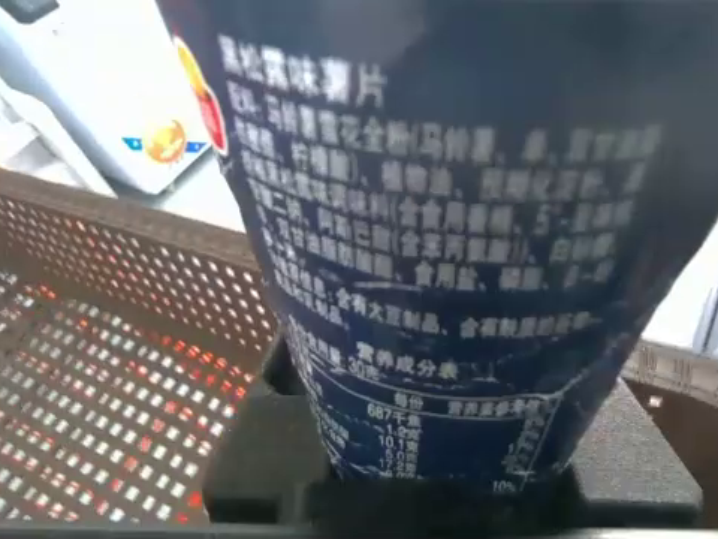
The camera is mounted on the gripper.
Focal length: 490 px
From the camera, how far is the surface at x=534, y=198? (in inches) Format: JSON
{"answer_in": 1.4}

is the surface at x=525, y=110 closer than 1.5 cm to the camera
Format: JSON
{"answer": false}

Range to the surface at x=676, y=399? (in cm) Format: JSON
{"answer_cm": 15.4}

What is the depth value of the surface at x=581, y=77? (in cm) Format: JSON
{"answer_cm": 3.0}

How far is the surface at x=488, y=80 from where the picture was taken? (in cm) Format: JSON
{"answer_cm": 3.1}

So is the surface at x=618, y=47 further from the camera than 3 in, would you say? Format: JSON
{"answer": false}

